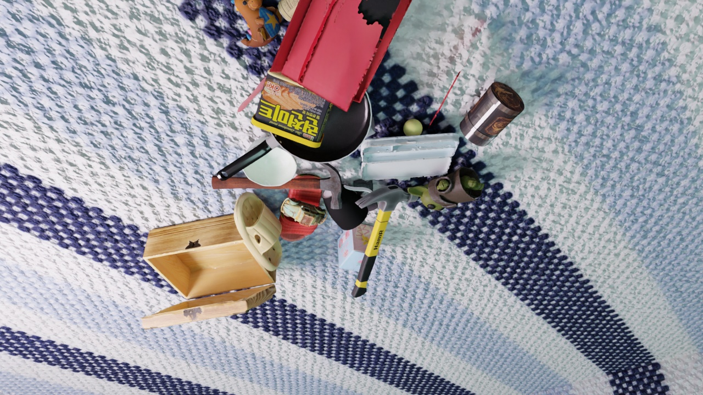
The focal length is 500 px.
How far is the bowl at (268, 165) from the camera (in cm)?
108.5
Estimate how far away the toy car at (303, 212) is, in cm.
118.8
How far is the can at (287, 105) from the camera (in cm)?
90.3
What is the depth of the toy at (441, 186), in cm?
117.9
